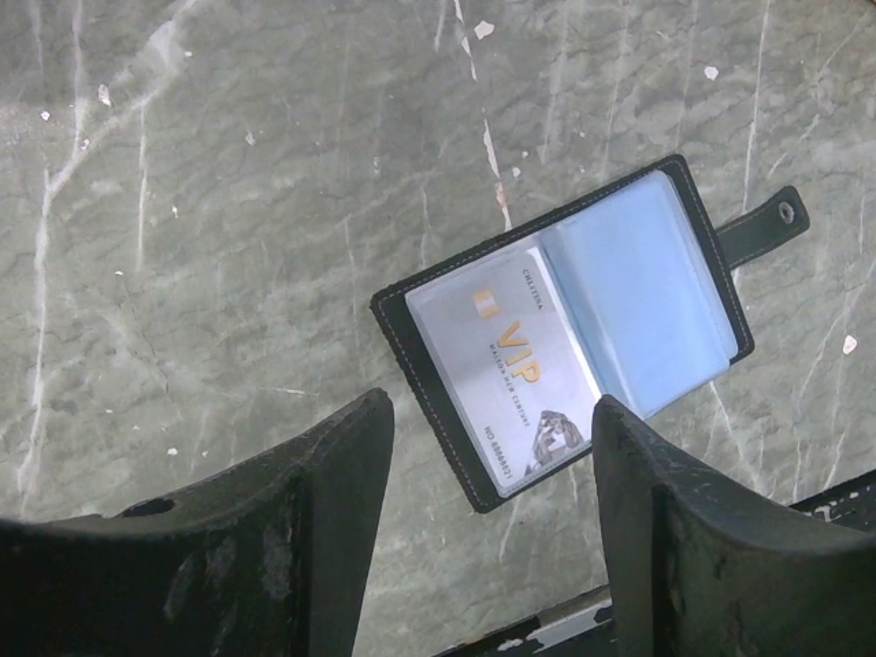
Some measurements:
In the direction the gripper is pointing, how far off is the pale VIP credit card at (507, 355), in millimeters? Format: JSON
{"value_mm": 69}
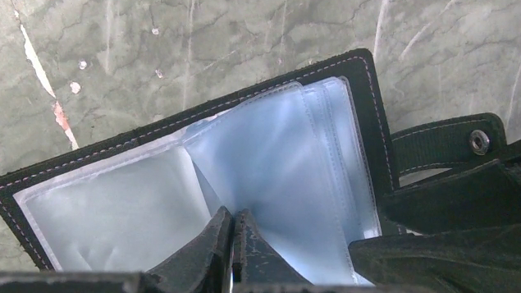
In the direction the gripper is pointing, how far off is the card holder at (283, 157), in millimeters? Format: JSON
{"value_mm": 16}
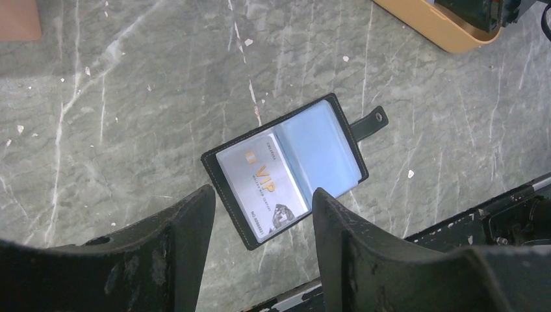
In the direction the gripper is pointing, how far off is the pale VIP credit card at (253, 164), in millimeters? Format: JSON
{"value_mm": 85}
